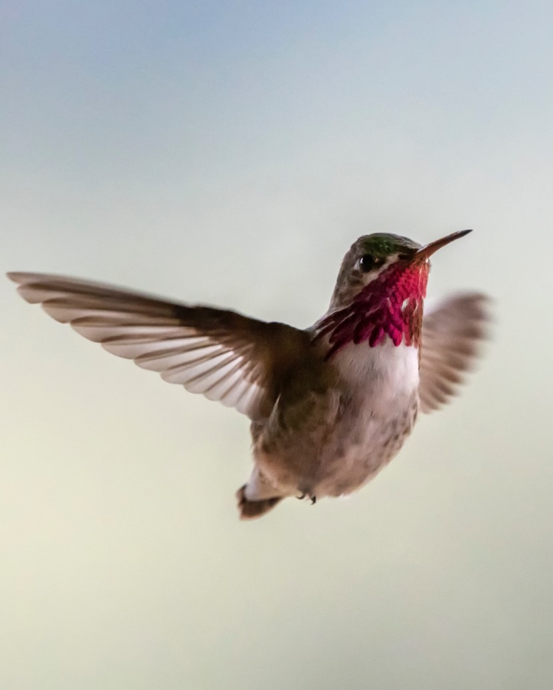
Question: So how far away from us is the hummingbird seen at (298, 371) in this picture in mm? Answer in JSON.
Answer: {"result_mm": 135}

